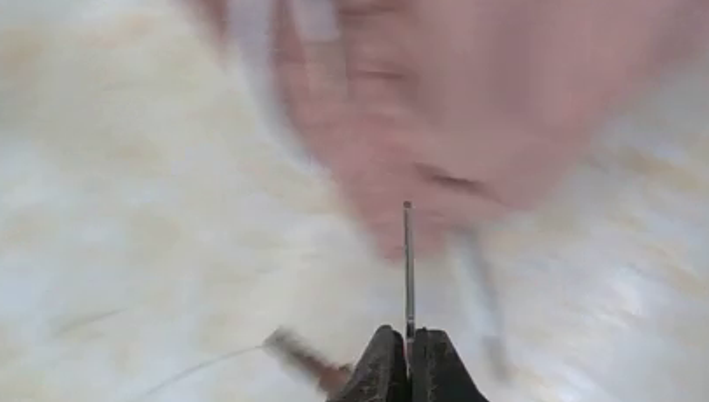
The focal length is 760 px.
Depth to the surface at (x=589, y=348), please. Use centimetres. Answer: Roughly 28.0cm.
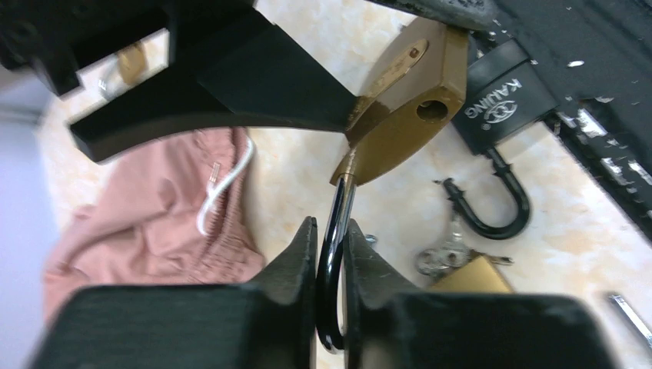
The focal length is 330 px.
Depth to the surface at (x=159, y=193), please. Use centimetres. Answer: Roughly 35.3cm.
